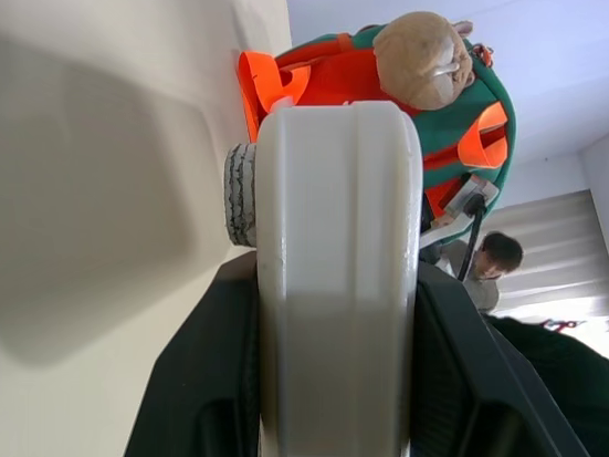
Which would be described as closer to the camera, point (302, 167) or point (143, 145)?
point (302, 167)

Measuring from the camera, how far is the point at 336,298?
0.07 meters

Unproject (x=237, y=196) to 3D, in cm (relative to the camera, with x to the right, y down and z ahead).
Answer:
(-1.3, -0.6, 8.4)

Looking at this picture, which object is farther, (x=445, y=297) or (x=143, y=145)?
(x=143, y=145)

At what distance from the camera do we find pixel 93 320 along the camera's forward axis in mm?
137

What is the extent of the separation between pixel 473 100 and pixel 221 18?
204mm

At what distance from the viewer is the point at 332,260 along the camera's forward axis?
0.07 meters

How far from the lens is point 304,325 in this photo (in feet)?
0.24

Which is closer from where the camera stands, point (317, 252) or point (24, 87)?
point (317, 252)

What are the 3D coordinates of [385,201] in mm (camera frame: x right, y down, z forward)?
(13, -4, 71)

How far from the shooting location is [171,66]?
0.22 metres

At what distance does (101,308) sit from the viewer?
14.1 cm

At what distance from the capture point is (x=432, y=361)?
66 millimetres

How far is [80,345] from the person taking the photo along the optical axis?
0.426 feet
